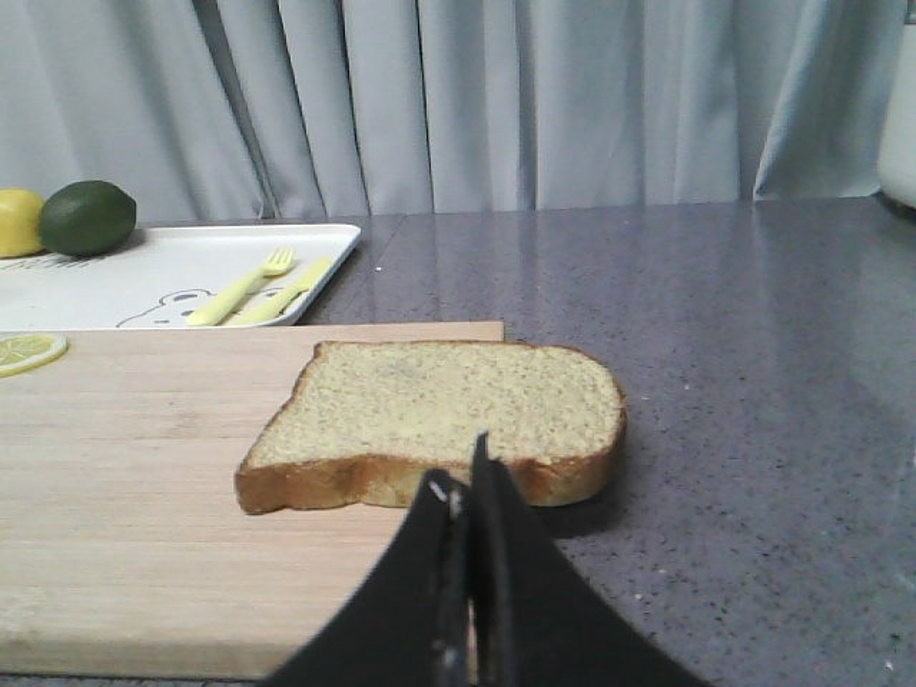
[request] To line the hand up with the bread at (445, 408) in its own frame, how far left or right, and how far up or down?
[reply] 7 millimeters to the left / 58 millimeters down.
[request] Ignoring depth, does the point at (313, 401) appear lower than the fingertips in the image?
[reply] No.
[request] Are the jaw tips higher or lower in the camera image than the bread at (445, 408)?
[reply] Lower.
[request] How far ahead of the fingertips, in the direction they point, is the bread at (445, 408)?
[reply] 153 millimeters.
